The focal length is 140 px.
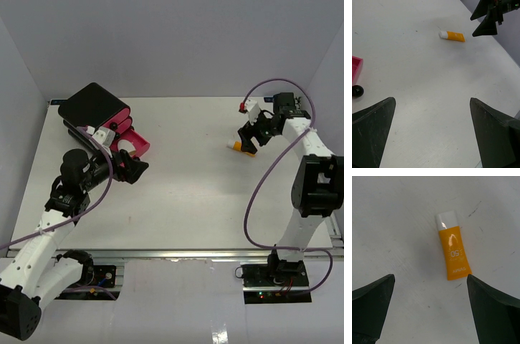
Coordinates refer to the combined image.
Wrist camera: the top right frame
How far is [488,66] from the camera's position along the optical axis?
0.593m

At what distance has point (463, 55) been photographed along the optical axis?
1.849 ft

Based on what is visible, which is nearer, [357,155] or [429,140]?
[357,155]

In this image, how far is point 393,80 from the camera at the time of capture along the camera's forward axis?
40.4 centimetres

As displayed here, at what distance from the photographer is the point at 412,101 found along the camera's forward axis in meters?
0.395

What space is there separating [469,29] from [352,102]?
58.2 centimetres

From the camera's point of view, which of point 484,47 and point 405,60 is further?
point 484,47

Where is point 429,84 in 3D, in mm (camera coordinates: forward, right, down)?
(442, -21, 3)

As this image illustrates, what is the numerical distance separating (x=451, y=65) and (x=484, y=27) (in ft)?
0.551

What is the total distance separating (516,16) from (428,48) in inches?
18.91

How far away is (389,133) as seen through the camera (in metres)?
0.337

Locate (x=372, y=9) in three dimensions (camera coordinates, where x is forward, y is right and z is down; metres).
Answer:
(0.495, -0.229, -0.269)

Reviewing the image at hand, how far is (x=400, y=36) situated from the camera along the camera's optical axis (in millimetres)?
487

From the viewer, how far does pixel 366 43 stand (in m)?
0.425

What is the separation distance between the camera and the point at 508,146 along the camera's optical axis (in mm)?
68

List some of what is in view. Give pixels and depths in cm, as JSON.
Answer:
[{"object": "black round knob", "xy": [357, 91], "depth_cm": 32.1}]

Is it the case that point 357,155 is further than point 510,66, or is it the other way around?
point 510,66

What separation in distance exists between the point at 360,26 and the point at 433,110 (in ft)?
1.170
